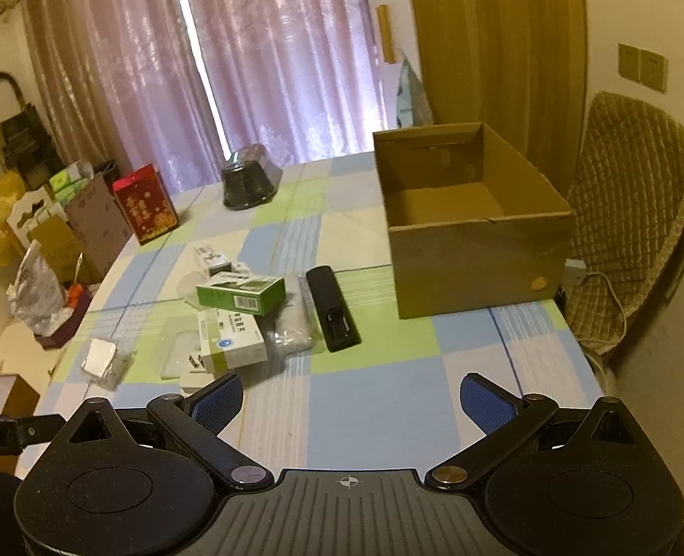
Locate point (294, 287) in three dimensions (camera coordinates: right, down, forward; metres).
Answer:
(-0.067, 0.013, 0.482)

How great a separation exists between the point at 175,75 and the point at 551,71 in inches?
61.34

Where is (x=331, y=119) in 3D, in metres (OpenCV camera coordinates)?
(-0.054, -0.772, 1.544)

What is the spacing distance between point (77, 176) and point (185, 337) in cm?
138.7

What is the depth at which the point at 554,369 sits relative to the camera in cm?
31.0

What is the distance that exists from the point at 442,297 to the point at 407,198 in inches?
11.63

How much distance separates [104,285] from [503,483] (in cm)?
78.0

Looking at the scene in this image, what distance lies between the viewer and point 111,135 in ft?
4.81

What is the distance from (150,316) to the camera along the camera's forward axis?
19.89 inches

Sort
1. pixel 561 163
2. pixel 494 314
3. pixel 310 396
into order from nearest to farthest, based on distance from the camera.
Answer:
pixel 310 396 → pixel 494 314 → pixel 561 163

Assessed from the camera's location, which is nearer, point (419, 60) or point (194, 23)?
point (419, 60)

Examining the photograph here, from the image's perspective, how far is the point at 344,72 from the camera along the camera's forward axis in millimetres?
1385

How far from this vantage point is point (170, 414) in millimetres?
77

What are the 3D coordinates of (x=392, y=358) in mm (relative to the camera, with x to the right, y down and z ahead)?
(55, 89, 370)

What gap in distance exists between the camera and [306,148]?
5.426ft

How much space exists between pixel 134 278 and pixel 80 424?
0.65m

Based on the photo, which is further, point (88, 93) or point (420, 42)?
point (88, 93)

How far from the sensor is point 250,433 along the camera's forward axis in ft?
1.06

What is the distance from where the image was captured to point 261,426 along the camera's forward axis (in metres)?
0.33

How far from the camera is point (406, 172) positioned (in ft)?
2.05

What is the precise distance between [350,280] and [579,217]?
2.405 ft

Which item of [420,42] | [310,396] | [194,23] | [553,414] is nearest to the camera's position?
[553,414]

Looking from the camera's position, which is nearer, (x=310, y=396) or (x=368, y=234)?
(x=310, y=396)
